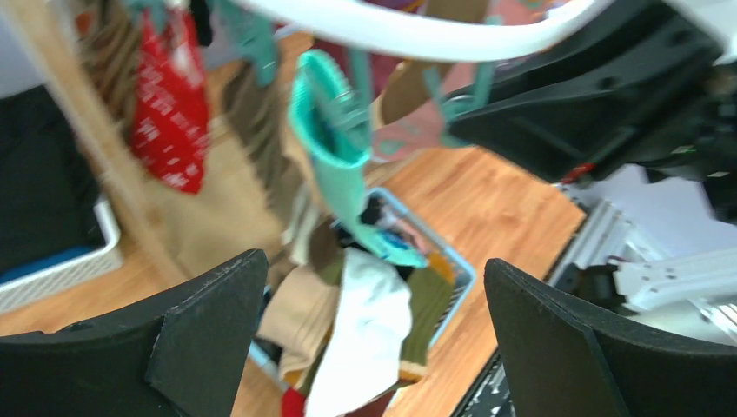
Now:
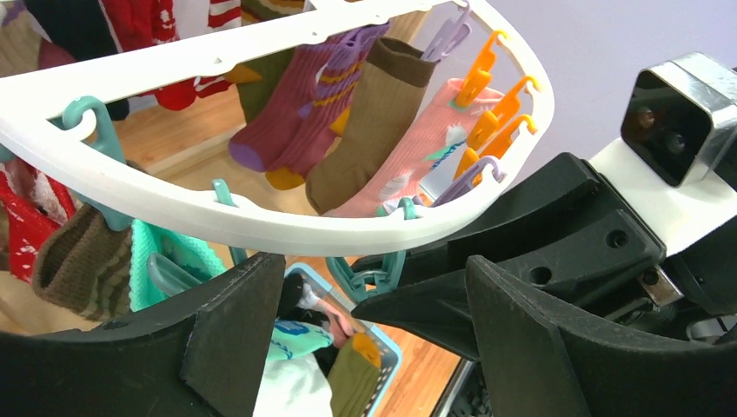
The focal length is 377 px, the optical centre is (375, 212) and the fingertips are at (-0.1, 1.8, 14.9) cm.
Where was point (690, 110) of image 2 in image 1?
out of view
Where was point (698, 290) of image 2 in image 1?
out of view
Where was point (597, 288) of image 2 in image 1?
[659, 90]
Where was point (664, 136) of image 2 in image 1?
out of view
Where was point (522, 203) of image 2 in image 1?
[589, 36]
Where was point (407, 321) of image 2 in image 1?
[493, 141]
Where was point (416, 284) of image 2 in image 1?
[503, 101]
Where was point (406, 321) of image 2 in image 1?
[492, 141]
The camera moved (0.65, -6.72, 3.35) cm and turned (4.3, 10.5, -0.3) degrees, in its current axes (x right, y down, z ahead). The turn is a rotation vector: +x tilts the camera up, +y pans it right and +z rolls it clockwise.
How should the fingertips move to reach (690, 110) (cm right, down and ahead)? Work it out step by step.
Same point in image 1: out of view, so can't triangulate
Depth ≈ 14.2 cm
Right of the camera ≈ 12.1 cm
Down from the camera ≈ -3.9 cm
From the fingertips = (right, down, depth) - fingertips = (12.1, -3.9, 14.2) - (-0.1, 1.8, 14.9) = (12.2, -5.7, -0.7) cm
Between the fingers? no
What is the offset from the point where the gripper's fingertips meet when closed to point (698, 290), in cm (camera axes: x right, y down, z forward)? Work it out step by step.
Same point in image 1: out of view, so can't triangulate
Depth ≈ 18.3 cm
Right of the camera ≈ 16.0 cm
Down from the camera ≈ 3.9 cm
From the fingertips = (right, down, depth) - fingertips = (16.0, 3.9, 18.3) - (-0.1, 1.8, 14.9) = (16.1, 2.1, 3.4) cm
Between the fingers? no
